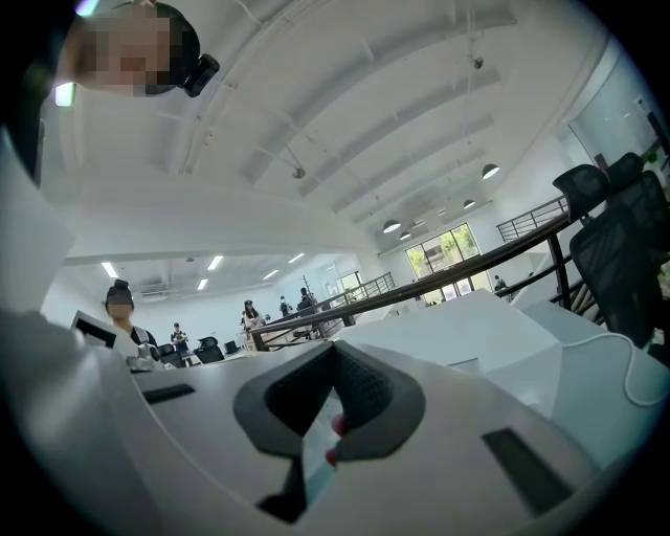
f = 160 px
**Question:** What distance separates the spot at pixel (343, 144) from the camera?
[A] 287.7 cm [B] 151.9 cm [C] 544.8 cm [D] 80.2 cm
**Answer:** A

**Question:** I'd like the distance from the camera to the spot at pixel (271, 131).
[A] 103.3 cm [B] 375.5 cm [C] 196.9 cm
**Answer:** C

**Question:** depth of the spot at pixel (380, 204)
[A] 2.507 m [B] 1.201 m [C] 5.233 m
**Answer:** C

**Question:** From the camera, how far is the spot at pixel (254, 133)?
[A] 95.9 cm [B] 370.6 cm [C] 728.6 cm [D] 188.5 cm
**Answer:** D

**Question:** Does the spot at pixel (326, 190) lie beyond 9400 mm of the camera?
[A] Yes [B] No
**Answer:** B

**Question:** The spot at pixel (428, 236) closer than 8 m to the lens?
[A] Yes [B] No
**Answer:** A

